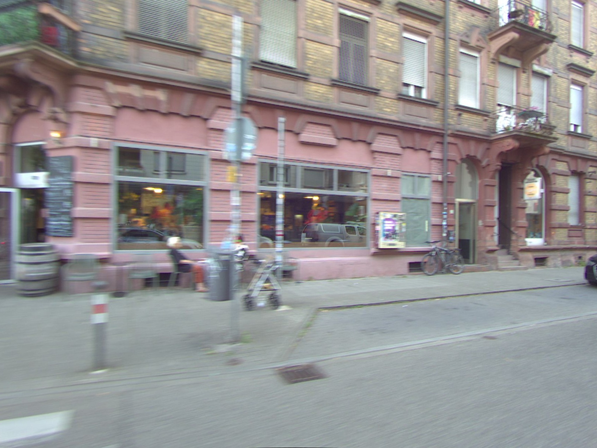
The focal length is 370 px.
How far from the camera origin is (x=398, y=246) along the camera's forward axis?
442 inches

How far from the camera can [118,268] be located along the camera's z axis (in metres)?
7.70

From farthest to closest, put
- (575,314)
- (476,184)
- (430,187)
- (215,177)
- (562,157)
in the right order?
(562,157), (476,184), (430,187), (215,177), (575,314)

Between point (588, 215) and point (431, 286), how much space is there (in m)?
12.1

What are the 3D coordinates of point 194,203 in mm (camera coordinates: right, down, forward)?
(-2479, -471, 8757)

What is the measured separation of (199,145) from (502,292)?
7.86 meters

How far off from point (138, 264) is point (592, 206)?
60.7 feet

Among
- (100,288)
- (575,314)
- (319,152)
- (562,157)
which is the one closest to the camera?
(575,314)

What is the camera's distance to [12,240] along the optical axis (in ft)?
27.0

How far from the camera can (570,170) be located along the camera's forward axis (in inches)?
629

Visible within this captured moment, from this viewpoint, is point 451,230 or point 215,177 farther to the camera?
point 451,230

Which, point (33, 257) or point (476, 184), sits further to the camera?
point (476, 184)

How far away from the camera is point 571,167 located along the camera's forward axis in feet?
51.7

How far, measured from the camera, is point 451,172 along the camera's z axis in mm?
12200

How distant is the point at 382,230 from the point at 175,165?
24.3 feet

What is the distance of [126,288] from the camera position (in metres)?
7.39

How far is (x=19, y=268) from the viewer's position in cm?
685

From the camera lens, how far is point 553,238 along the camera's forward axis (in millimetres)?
14814

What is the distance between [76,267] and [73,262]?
14 centimetres

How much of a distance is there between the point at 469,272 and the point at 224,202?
7.87 meters

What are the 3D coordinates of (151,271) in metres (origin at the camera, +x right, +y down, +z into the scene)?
(-3.07, 0.95, 7.67)

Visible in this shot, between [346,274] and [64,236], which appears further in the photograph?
[346,274]

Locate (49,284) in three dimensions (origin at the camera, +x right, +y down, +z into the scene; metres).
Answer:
(-4.92, 1.15, 7.24)
